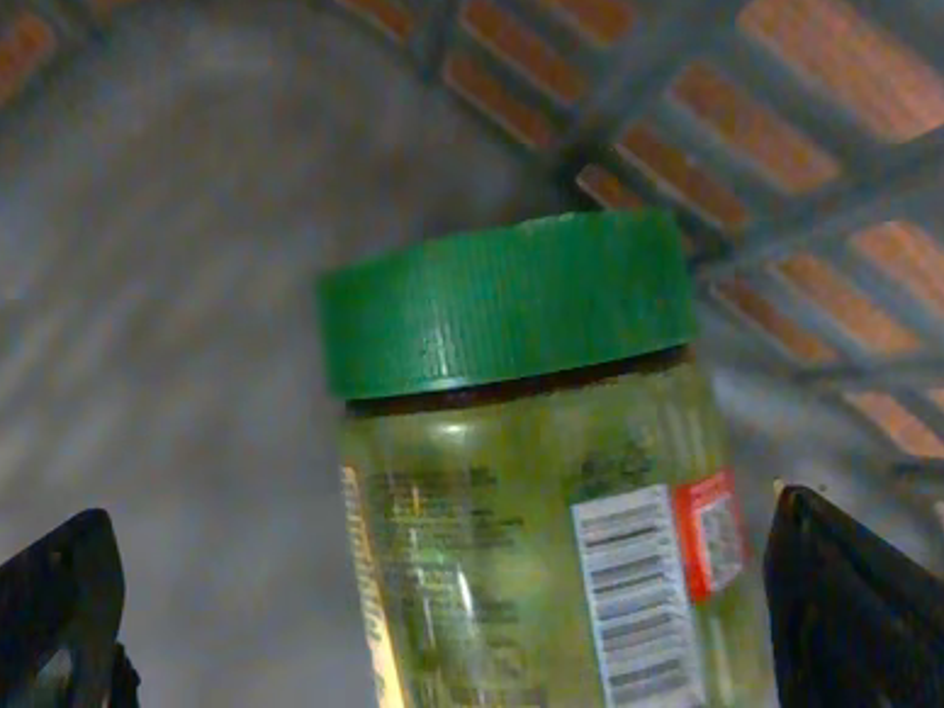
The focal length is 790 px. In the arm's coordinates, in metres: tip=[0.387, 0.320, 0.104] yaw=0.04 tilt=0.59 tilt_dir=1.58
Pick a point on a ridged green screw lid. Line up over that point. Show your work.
Ridged green screw lid: at (512, 307)
Spot straight below the gripper: (412, 470)
Gap right in the image ≈ 0.012 m
Gap up in the image ≈ 0.031 m
Image right, in the arm's axes = (cos(yaw), sin(yaw)) = (cos(0.04), sin(0.04)) = (0.999, 0.040)
Image up, in the arm's axes = (-sin(yaw), cos(yaw)) = (-0.040, 0.999)
Move = gap right × image right + gap up × image up = 0.012 × (0.999, 0.040) + 0.031 × (-0.040, 0.999) = (0.011, 0.031) m
Goal = tip + move = (0.387, 0.320) + (0.011, 0.031) = (0.398, 0.351) m
Distance to move = √(0.011² + 0.031²) = 0.033 m
Lined up already (within 0.02 m)? 0.033 ≥ 0.02, so no
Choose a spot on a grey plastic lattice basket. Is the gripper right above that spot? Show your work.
Grey plastic lattice basket: at (108, 295)
Spot straight below the gripper: (412, 470)
Gap right in the image ≈ -0.069 m
Gap up in the image ≈ 0.038 m
Image right, in the arm's axes = (cos(yaw), sin(yaw)) = (cos(0.04), sin(0.04)) = (0.999, 0.040)
Image up, in the arm's axes = (-sin(yaw), cos(yaw)) = (-0.040, 0.999)
Move = gap right × image right + gap up × image up = -0.069 × (0.999, 0.040) + 0.038 × (-0.040, 0.999) = (-0.070, 0.035) m
Goal = tip + move = (0.387, 0.320) + (-0.070, 0.035) = (0.317, 0.355) m
Distance to move = √((-0.070)² + 0.035²) = 0.078 m
Lined up (within 0.02 m)? 0.078 ≥ 0.02, so no
